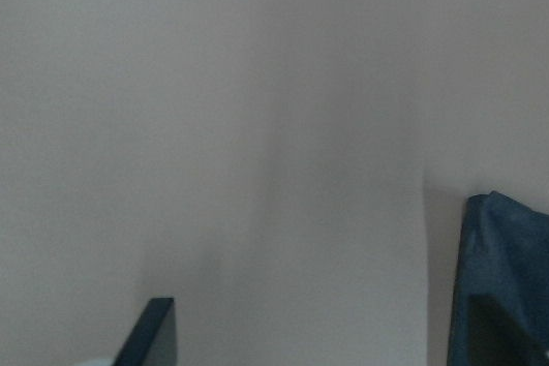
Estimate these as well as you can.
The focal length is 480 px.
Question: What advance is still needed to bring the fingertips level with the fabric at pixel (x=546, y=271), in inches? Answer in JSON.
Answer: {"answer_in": 3.9}

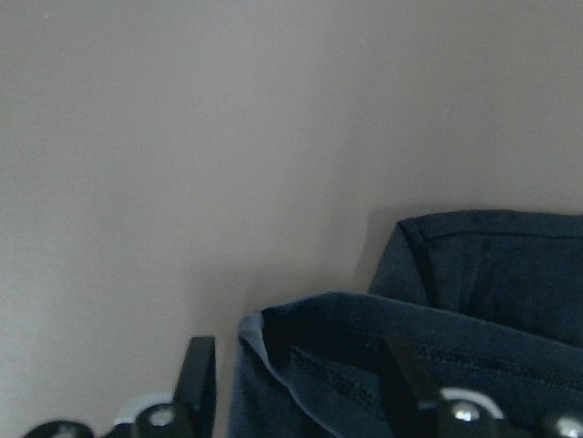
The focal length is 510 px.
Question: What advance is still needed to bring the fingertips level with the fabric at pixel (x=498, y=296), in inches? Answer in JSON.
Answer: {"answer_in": 3.6}

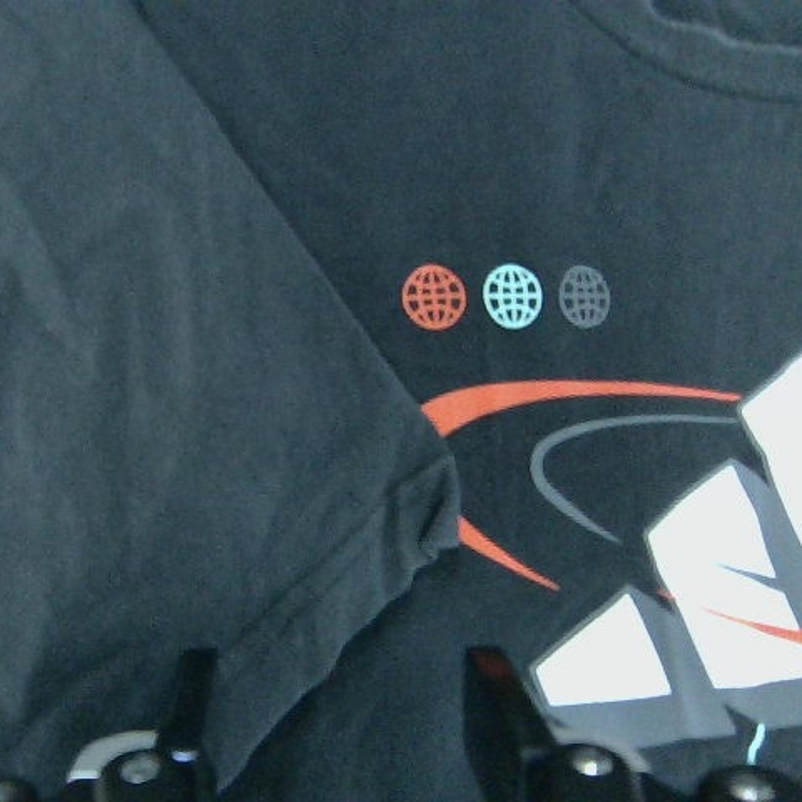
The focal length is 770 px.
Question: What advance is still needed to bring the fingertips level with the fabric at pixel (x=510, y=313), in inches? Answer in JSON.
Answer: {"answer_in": 3.3}

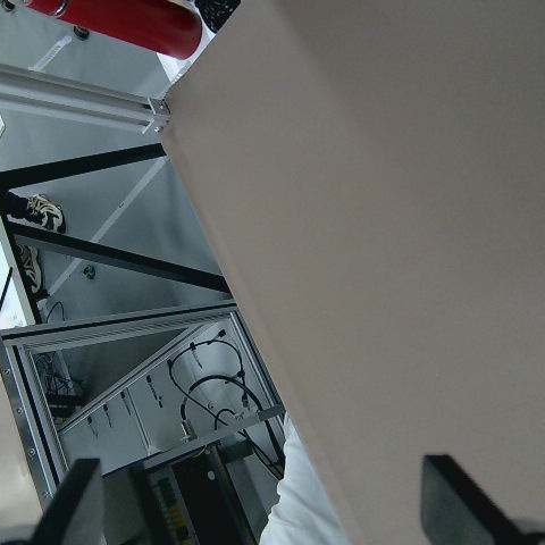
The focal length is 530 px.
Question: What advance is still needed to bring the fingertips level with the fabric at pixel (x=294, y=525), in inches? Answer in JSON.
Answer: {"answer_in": 14.3}

